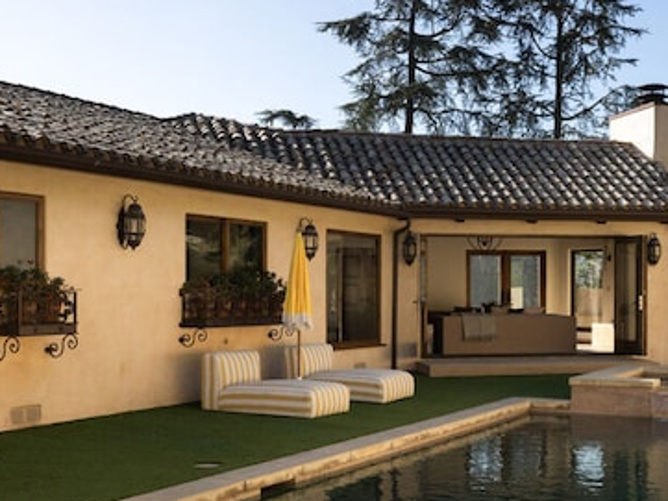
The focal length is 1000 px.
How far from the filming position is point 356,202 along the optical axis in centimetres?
1573

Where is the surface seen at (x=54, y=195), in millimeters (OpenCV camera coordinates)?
(-3011, -593, 11074)

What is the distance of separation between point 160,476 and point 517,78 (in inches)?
1029

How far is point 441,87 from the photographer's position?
30.8m

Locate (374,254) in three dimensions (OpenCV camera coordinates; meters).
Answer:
(0.72, 0.07, 17.70)

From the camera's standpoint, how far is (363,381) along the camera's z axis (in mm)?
13195

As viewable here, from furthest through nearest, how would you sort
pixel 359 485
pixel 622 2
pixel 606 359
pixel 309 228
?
pixel 622 2 > pixel 606 359 > pixel 309 228 > pixel 359 485

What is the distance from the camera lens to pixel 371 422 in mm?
11292

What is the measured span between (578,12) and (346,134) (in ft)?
46.5

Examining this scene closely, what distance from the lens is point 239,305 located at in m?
13.7

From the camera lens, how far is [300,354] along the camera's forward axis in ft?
45.7

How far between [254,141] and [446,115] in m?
13.0

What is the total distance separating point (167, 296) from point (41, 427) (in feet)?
8.52

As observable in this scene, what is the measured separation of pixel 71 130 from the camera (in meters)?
11.5

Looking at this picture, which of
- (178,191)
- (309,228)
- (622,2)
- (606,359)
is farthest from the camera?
(622,2)

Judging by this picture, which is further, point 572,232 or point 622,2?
point 622,2

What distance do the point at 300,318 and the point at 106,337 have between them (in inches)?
106

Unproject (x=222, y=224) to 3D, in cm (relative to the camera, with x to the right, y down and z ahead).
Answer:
(-151, -35, 1379)

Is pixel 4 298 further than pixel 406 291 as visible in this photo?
No

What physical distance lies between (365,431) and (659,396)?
15.4ft

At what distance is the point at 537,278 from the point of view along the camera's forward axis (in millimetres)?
23738

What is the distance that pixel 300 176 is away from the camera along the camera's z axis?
1589cm

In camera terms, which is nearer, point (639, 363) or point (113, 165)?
point (113, 165)
